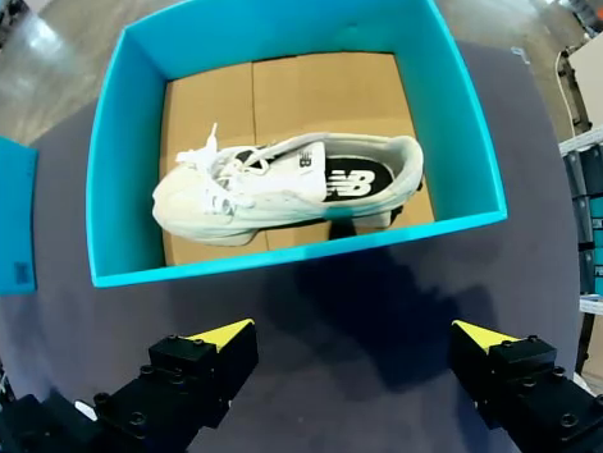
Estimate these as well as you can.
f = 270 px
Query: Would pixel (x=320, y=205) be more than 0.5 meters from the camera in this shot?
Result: no
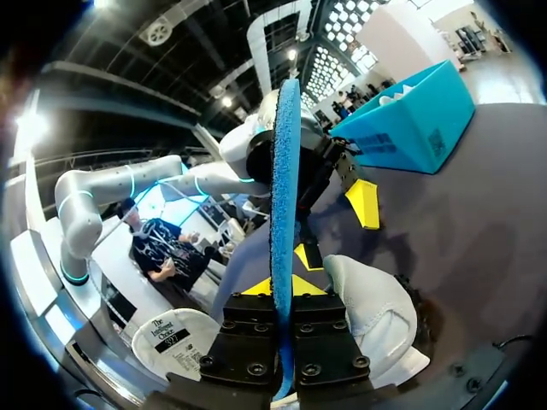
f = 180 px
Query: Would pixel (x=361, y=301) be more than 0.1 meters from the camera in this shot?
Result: no
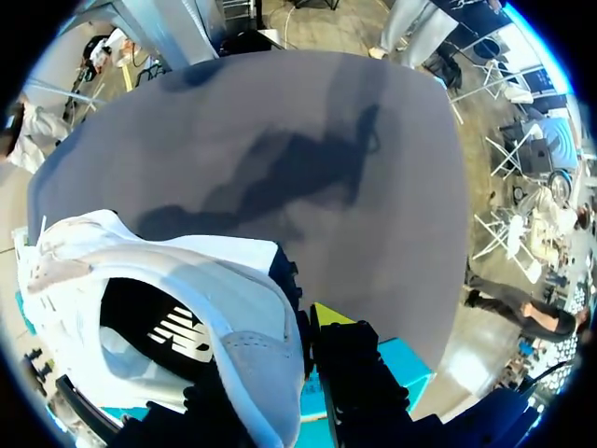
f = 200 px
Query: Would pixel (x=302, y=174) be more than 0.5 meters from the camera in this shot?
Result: no
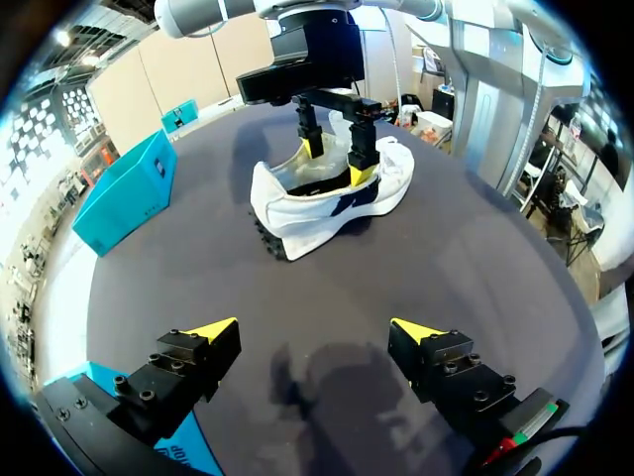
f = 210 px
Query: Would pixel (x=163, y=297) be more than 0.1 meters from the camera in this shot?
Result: yes
